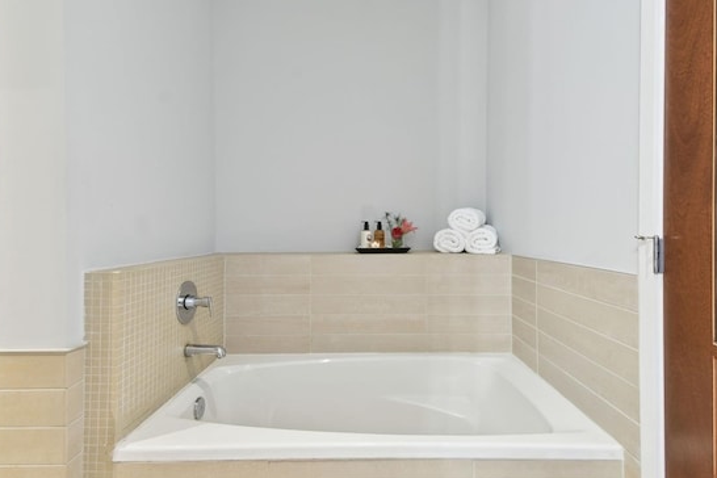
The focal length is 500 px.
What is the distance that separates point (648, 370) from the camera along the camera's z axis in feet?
3.76

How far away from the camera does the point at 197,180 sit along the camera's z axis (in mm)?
2288

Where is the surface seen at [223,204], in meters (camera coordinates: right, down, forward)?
(-0.69, -0.18, 2.57)

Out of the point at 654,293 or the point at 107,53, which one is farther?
the point at 107,53

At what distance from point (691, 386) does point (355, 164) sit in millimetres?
1863

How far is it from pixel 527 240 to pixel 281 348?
1189 millimetres

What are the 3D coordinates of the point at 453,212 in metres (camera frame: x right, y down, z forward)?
(0.46, -0.13, 2.42)

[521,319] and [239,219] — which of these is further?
[239,219]

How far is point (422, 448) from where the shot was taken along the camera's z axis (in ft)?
4.18

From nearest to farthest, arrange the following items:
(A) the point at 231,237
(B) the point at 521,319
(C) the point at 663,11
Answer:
(C) the point at 663,11 < (B) the point at 521,319 < (A) the point at 231,237

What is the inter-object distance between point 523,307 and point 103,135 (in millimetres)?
1663

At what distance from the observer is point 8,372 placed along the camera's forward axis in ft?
4.03

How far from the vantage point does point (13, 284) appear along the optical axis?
125cm

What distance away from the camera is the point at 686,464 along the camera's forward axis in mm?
1036

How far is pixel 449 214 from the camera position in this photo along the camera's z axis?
2531mm

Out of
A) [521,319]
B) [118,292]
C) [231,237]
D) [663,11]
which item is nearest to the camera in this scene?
[663,11]

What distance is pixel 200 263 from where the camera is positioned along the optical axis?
201cm

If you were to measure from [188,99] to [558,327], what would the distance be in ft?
5.73

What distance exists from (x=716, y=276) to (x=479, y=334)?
4.56 ft

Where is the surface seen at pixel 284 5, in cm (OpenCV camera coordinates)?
(-38, -121, 259)

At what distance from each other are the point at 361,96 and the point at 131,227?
1.41 m

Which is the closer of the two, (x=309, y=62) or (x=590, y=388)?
(x=590, y=388)

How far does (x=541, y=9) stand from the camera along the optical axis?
1.84 meters
